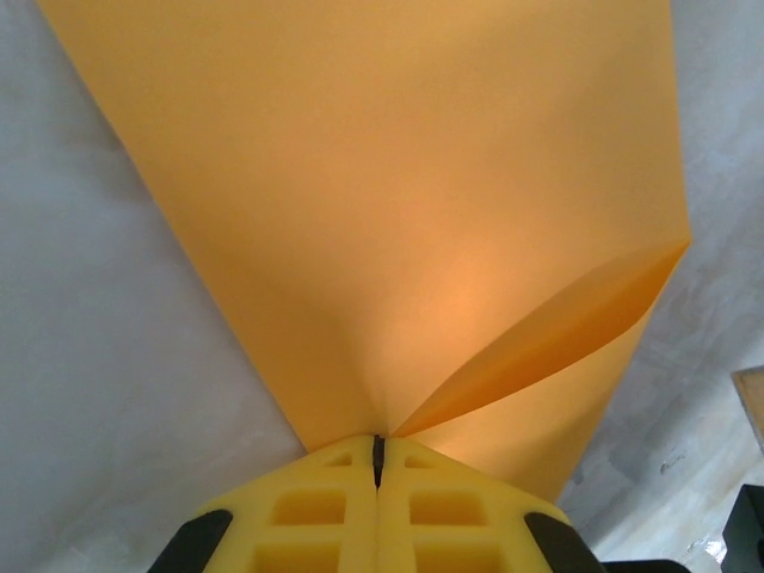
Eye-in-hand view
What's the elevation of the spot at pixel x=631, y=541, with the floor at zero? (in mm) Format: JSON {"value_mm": 0}
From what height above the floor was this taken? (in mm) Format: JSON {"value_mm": 67}
